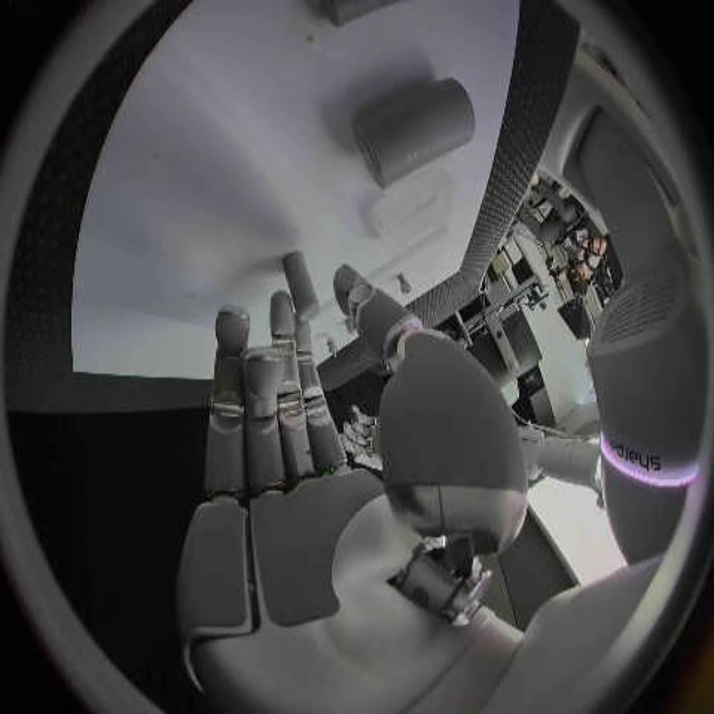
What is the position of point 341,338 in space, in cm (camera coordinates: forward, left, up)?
(35.0, 1.8, 2.4)

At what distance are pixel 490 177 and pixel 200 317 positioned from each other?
30.7cm

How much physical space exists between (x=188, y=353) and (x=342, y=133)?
20.5cm

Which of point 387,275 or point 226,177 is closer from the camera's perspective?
point 226,177

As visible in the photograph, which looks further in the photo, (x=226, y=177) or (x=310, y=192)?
(x=310, y=192)

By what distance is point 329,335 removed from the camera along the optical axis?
311 mm

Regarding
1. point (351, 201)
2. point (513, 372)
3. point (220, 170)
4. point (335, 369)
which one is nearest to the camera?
point (220, 170)

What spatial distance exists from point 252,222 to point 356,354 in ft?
1.356

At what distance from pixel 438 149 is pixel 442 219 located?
0.398ft

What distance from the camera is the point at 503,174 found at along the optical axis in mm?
152

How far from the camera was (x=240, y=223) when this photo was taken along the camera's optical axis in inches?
3.91

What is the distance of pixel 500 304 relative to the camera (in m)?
1.069

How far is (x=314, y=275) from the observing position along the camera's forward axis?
0.178 metres

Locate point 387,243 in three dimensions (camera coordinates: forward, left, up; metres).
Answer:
(0.184, -0.035, 0.089)

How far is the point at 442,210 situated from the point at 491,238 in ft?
0.662

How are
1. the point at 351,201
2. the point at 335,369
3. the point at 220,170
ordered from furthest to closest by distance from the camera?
the point at 335,369 → the point at 351,201 → the point at 220,170

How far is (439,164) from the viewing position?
0.118 metres

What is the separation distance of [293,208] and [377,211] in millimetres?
68

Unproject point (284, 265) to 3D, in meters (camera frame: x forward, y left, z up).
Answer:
(0.140, 0.050, 0.055)

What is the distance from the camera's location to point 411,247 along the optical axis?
0.673ft

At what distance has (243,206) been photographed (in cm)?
9.1

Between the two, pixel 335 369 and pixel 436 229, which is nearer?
pixel 436 229

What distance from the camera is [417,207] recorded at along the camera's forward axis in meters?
0.154
